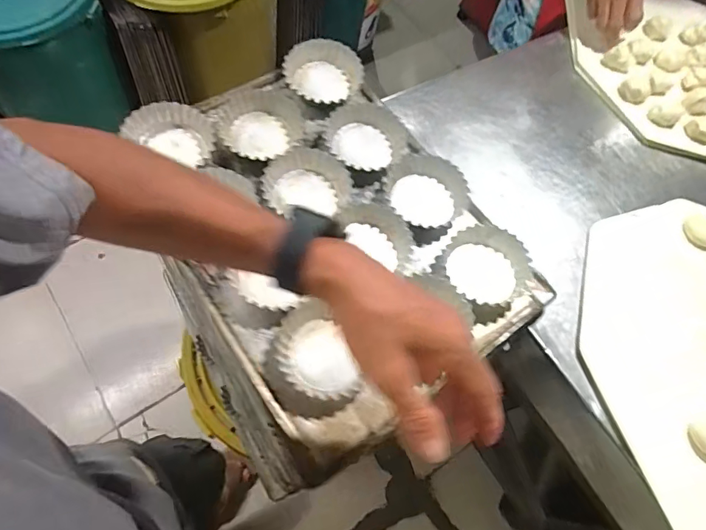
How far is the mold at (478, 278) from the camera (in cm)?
51.2
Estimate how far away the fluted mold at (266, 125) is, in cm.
56.6
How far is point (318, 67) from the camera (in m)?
0.582
